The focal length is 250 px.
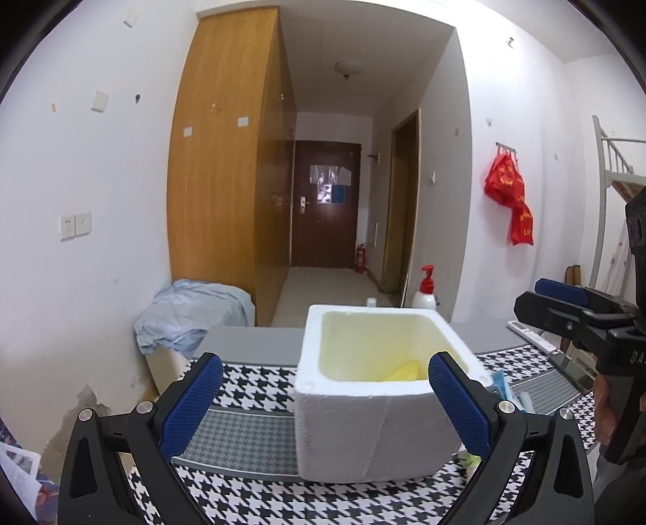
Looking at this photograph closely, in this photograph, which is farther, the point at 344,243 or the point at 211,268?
the point at 344,243

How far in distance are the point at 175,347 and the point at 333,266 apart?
3289 mm

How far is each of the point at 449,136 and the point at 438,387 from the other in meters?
1.897

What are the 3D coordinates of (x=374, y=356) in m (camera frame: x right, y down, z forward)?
(0.071, 0.109, 0.341)

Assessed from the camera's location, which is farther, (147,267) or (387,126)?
(387,126)

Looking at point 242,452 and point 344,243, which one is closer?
point 242,452

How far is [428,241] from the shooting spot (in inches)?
73.86

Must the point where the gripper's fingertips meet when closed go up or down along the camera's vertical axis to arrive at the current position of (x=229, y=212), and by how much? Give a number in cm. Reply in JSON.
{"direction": "up", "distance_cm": 43.2}

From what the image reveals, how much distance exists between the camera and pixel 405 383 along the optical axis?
18.5 centimetres

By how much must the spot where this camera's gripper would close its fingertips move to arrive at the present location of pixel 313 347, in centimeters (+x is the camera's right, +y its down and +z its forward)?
(-1.1, 3.1, 10.7)

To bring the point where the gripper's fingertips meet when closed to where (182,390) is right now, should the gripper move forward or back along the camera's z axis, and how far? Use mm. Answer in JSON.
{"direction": "back", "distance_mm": 55}

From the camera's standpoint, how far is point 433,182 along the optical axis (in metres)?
1.733

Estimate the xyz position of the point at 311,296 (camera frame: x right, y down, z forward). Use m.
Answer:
(-0.154, 0.182, 2.884)

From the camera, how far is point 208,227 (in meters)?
1.349

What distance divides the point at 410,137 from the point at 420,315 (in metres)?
2.644

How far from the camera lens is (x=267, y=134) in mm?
1414

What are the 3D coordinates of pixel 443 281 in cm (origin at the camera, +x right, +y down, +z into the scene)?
(84.5, 0.2, 163.1)

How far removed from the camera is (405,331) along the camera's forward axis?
0.327 metres

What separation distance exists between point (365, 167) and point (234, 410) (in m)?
3.959

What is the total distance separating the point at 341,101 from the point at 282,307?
9.589 feet

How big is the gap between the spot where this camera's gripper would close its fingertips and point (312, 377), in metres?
0.077

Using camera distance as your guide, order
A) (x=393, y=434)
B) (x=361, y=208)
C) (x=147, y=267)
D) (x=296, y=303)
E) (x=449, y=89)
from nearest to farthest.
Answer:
1. (x=393, y=434)
2. (x=147, y=267)
3. (x=449, y=89)
4. (x=296, y=303)
5. (x=361, y=208)

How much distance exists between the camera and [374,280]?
3.426 metres

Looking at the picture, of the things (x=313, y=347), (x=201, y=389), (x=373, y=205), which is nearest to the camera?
(x=201, y=389)

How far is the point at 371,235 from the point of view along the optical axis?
3.657 m

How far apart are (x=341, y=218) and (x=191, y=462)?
3.886 m

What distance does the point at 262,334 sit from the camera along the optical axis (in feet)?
1.852
